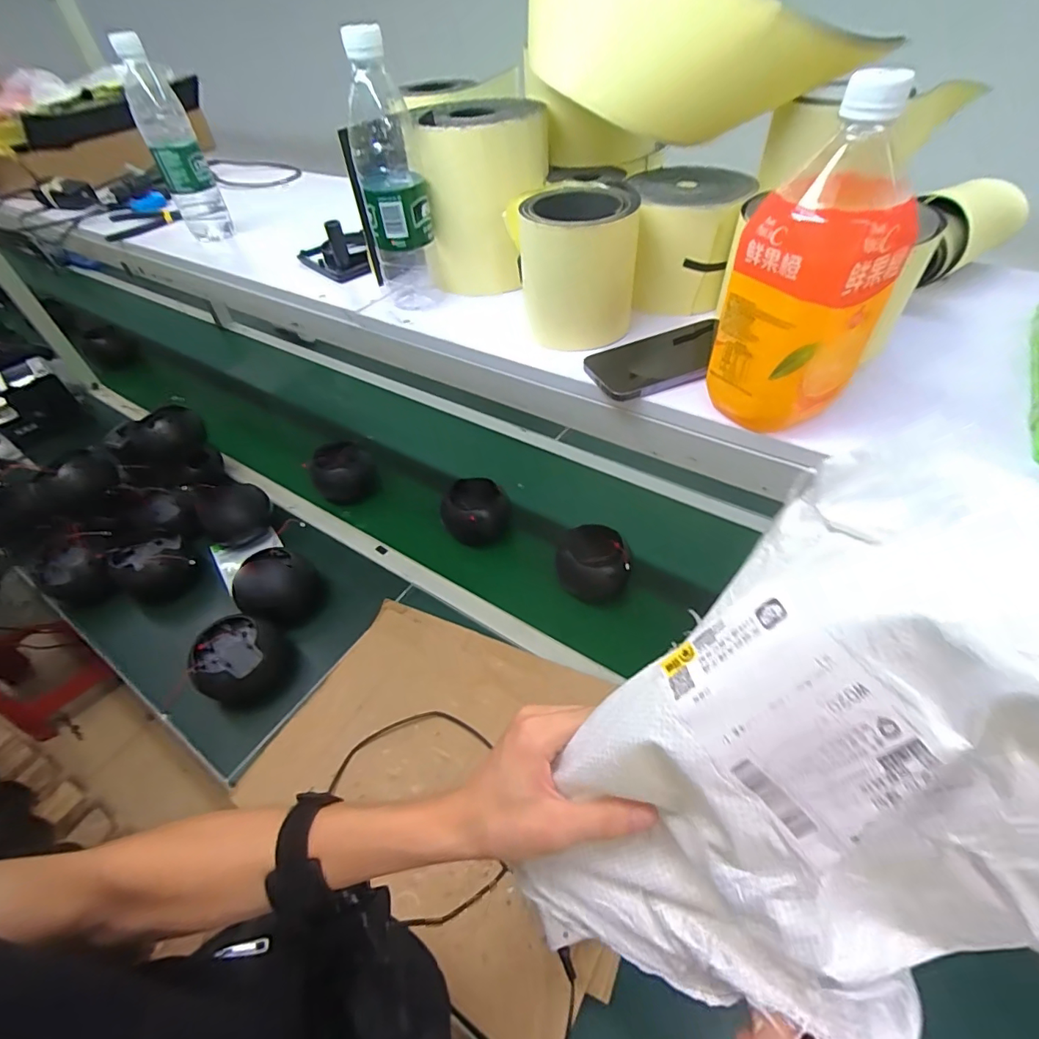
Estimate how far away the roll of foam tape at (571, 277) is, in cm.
48.7
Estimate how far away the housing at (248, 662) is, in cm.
79.7
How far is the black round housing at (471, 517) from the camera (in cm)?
98.1
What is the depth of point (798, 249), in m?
0.29
